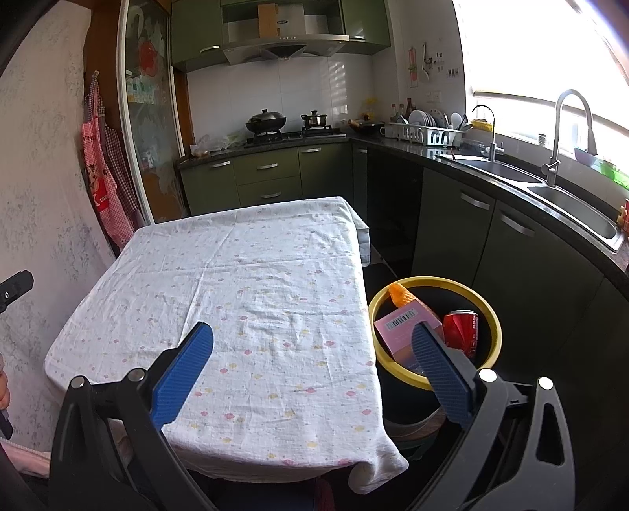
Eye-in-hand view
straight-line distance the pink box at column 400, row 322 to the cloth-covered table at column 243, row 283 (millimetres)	255
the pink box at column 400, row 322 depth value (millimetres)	323
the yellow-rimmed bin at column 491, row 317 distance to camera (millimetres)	317
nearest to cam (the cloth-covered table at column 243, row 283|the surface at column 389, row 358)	surface at column 389, row 358
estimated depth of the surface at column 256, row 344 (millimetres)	283
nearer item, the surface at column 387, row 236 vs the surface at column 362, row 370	surface at column 362, row 370
